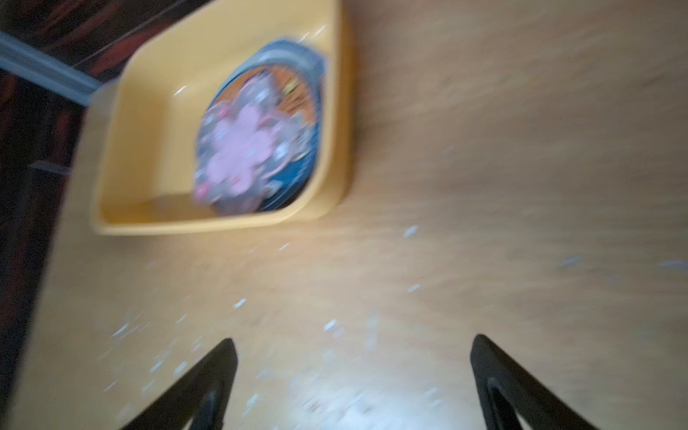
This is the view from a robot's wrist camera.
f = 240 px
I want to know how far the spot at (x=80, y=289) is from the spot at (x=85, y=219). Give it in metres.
roughly 0.128 metres
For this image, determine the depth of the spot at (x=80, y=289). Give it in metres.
Around 0.425 metres.
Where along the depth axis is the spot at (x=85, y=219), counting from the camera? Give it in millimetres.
Approximately 469 millimetres.
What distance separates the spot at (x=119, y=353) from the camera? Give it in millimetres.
It's about 343 millimetres away.
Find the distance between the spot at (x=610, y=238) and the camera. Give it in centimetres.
About 15.7 centimetres from the camera.
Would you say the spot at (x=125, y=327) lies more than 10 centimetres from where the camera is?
yes
